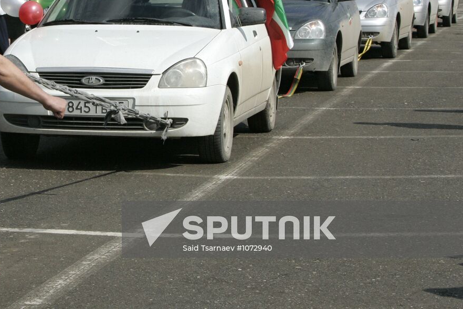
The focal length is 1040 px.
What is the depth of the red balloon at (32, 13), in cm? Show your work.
Endpoints: (31, 0), (31, 26)
Physical span ≈ 28.1 cm
Span in the image = 26 − 0 = 26 px
Depth = focal length × physical span ÷ span in the image = 1040 × 28.1 ÷ 26 = 1124.0 cm
